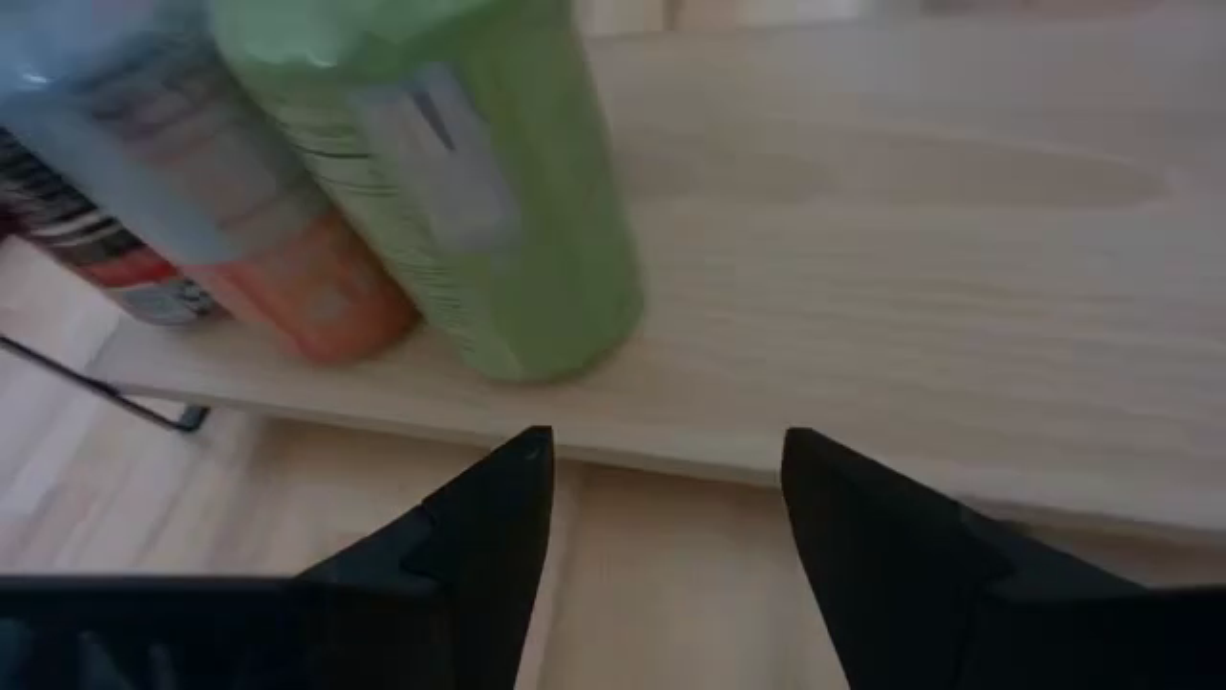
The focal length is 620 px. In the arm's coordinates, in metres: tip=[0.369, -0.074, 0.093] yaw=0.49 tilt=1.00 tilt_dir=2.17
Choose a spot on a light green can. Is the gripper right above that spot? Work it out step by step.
Light green can: at (479, 192)
Going straight down, the gripper lands at: (705, 597)
Offset right in the image ≈ -0.034 m
Offset up in the image ≈ 0.050 m
Image right, in the arm's axes = (cos(yaw), sin(yaw)) = (cos(0.49), sin(0.49)) = (0.882, 0.471)
Image up, in the arm's axes = (-sin(yaw), cos(yaw)) = (-0.471, 0.882)
Move = offset right × image right + offset up × image up = -0.034 × (0.882, 0.471) + 0.050 × (-0.471, 0.882) = (-0.054, 0.028) m
Goal = tip + move = (0.369, -0.074) + (-0.054, 0.028) = (0.315, -0.046) m
Distance to move = √((-0.054)² + 0.028²) = 0.061 m
Lined up (within 0.02 m)? 0.061 ≥ 0.02, so no
